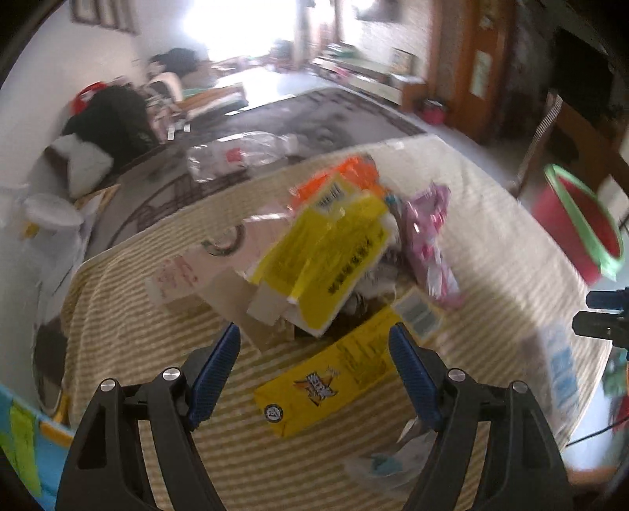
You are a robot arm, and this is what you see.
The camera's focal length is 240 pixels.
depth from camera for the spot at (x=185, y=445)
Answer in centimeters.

Estimated at 4.3 centimeters.

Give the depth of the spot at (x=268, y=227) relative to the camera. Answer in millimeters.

Somewhere near 223 millimeters.

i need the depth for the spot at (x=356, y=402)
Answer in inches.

Roughly 6.6 inches.

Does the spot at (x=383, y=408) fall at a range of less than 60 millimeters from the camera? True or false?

false

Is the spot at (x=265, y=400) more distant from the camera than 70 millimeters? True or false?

true

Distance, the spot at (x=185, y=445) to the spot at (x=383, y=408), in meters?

roughly 0.163 meters

